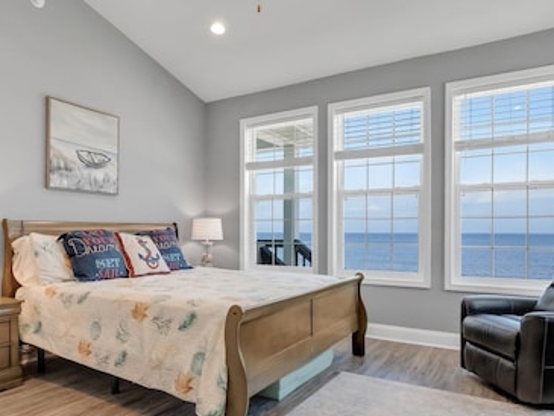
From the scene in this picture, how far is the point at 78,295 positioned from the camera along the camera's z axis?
9.54 ft

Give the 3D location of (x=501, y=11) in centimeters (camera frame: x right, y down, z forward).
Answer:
(185, -164, 405)

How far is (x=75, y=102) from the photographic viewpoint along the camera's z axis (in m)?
4.12

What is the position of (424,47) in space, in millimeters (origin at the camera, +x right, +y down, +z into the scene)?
(1402, -1553, 4593)

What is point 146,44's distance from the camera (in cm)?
489

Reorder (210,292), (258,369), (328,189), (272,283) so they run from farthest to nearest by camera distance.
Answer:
1. (328,189)
2. (272,283)
3. (210,292)
4. (258,369)

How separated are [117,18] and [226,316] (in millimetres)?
3668

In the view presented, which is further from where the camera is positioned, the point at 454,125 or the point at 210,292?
the point at 454,125

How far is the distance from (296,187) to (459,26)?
2.29 m

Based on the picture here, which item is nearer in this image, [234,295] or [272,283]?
[234,295]

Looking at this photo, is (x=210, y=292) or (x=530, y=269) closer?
(x=210, y=292)

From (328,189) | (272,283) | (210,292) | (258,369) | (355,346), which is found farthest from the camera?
(328,189)

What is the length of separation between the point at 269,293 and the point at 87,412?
4.51 ft

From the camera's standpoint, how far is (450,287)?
14.8 feet

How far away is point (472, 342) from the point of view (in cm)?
346

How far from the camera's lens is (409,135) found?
484 cm

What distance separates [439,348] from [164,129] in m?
3.82

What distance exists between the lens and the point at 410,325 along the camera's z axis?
4.65 m

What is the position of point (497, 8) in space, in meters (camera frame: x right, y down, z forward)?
(1.80, -1.65, 4.01)

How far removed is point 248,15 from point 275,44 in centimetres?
48

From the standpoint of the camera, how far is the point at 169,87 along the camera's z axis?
537 cm

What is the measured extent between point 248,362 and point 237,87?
402 cm

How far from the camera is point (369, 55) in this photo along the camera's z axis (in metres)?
4.77
